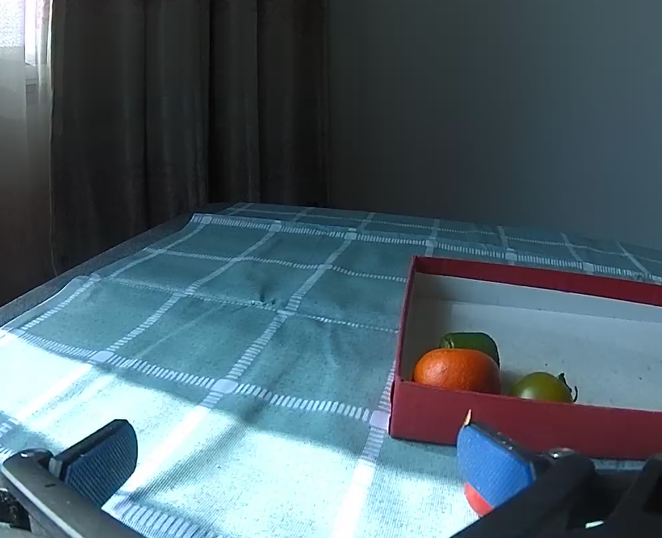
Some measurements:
**Question:** Give me the depth of pixel 301,508.
**Answer:** I'd say 7.3 inches.

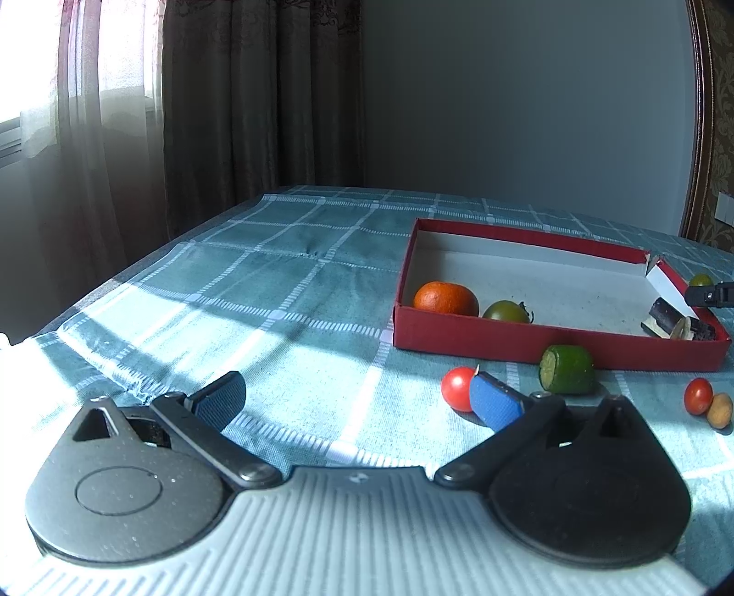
**Question:** Give me the depth of pixel 406,124.
**Answer:** I'd say 46.8 inches.

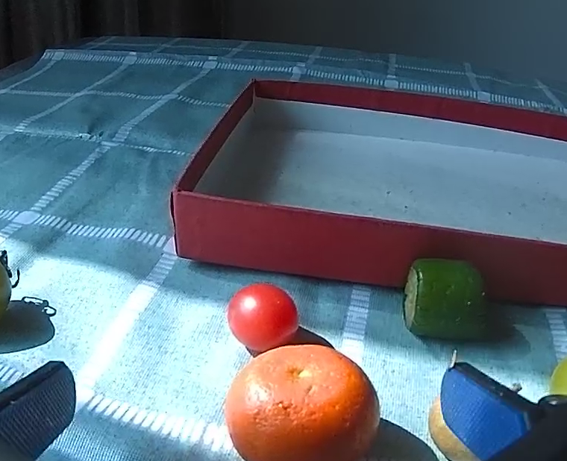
**Question:** Give me the depth of pixel 289,437.
**Answer:** I'd say 5.7 inches.

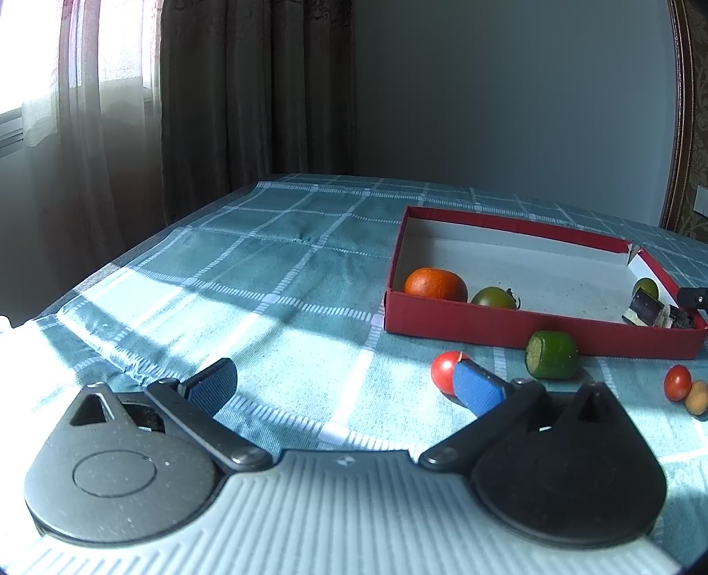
**Question:** Give me the depth of pixel 89,257.
**Answer:** I'd say 23.3 inches.

